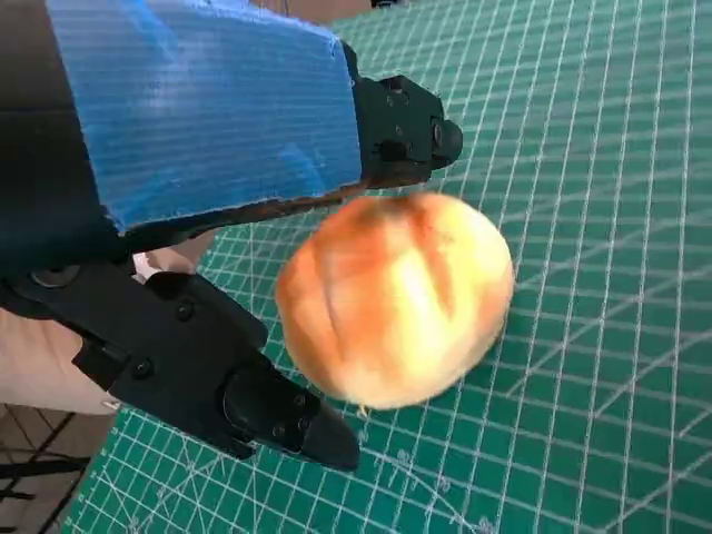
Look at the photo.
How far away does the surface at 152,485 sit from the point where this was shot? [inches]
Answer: 7.1 inches
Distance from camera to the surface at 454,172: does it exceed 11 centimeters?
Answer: yep
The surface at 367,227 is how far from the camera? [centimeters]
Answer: 13.4 centimeters
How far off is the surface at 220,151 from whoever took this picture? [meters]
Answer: 0.063 meters
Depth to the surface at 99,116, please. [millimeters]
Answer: 53 millimeters
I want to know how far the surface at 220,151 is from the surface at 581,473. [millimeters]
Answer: 126 millimeters
